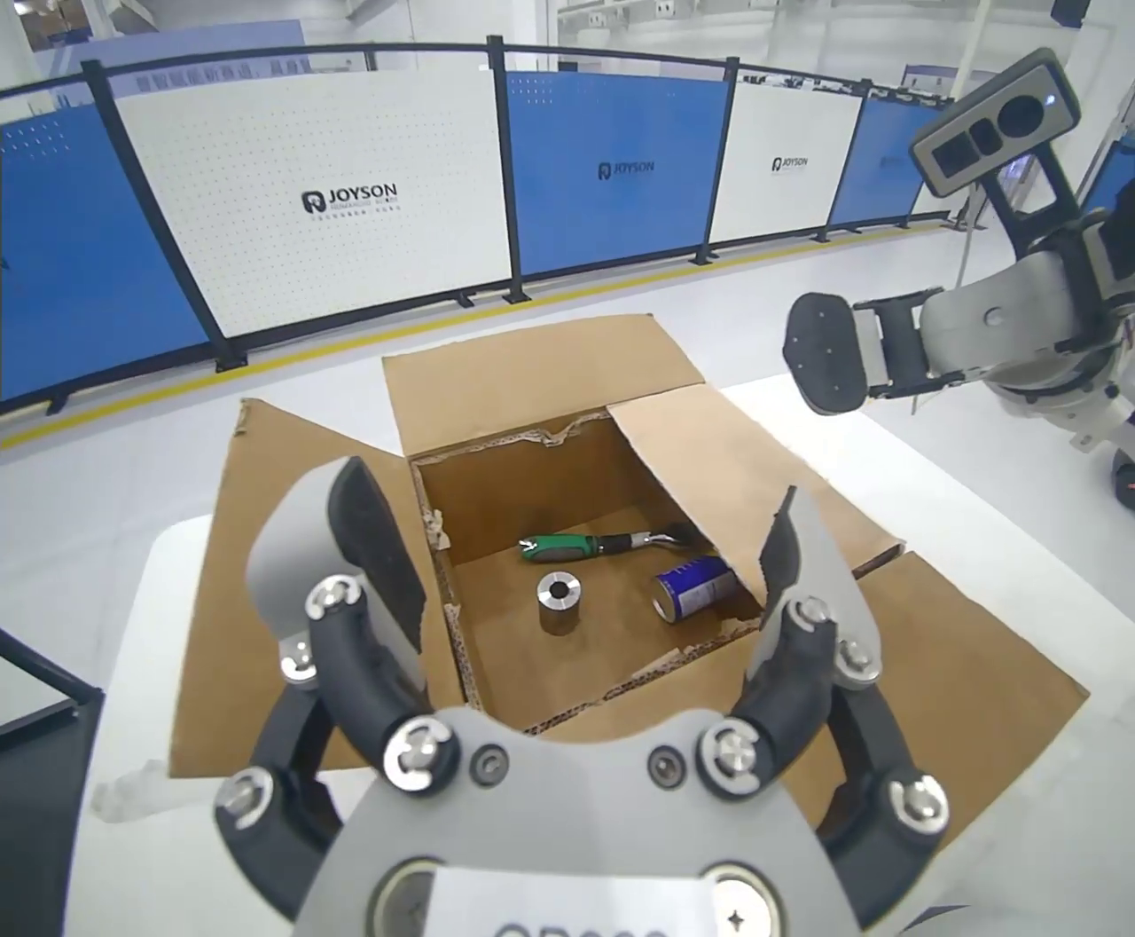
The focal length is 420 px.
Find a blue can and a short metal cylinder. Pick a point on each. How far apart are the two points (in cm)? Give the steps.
Blue can: at (703, 580), depth ~ 39.1 cm
Short metal cylinder: at (557, 594), depth ~ 37.7 cm
Gap across the image ~ 13.4 cm
Depth gap = 39.1 - 37.7 = 1.4 cm
Total distance = sqrt(gap across the image**2 + depth gap**2) = sqrt(13.4**2 + 1.4**2) = 13.5 cm
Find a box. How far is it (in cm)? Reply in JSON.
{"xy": [585, 424], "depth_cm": 40.5}
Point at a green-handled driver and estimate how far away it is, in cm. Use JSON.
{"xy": [545, 547], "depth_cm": 44.4}
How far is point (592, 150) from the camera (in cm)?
223.2
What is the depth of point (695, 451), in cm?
36.7
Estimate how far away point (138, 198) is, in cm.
149.8
